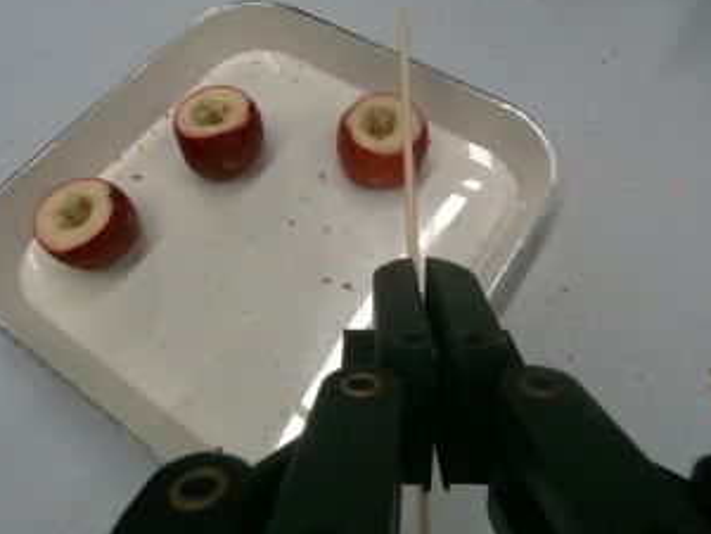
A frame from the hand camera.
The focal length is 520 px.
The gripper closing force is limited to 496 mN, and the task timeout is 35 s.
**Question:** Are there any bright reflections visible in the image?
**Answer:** Yes, glare on the shiny surface.

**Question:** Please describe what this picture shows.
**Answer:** A dark gripper holds a thin wooden skewer over a pale tray containing three red-skinned, hollowed-out pieces of fruit, with small crumbs scattered around.

**Question:** What is the depth value of the spot at (141, 148)?
**Answer:** approximately 19.4cm

**Question:** What is the distance between the camera and the spot at (65, 150)?
**Answer:** approximately 17.8cm

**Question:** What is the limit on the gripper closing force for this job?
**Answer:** 496 mN

**Question:** Distance of the tray at pixel (524, 141) from the lens?
**Answer:** approximately 17.3cm

**Question:** I want to know how far the spot at (505, 233) is from the camera.
**Answer:** approximately 16.8cm

